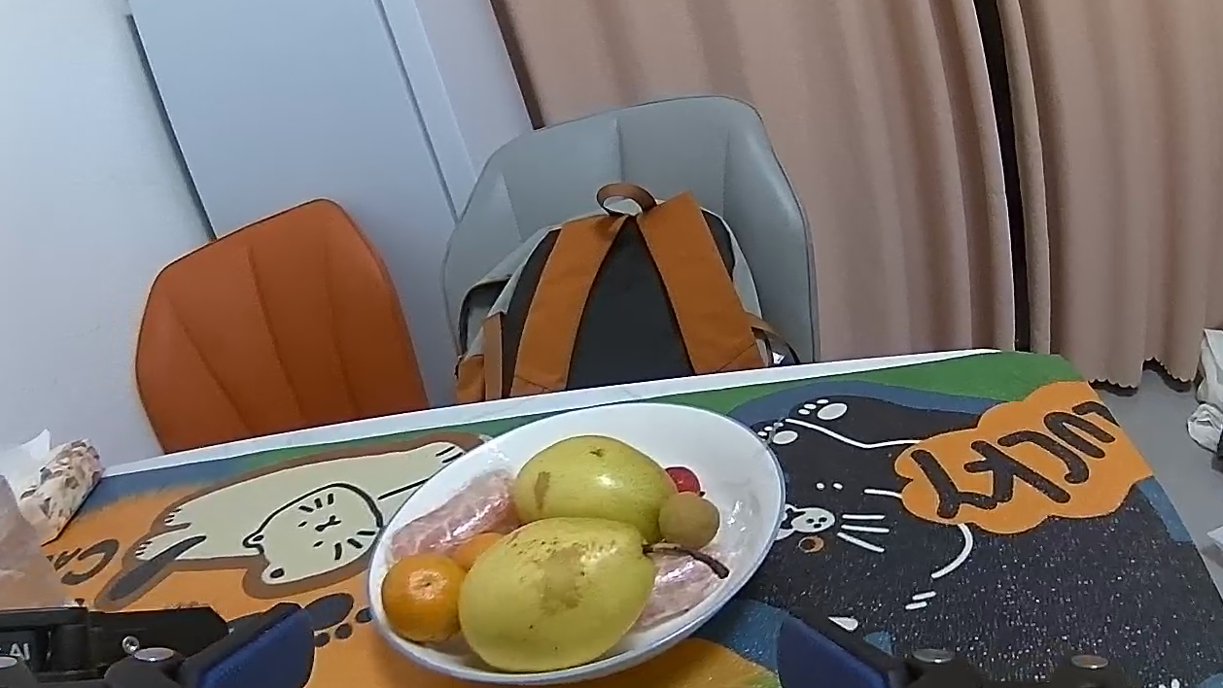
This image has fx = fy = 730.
How broad is the big yellow pears at pixel (556, 598) (mm)? 78 mm.
What distance is the big yellow pears at pixel (556, 598) from the camera at (mm)? 259 mm.
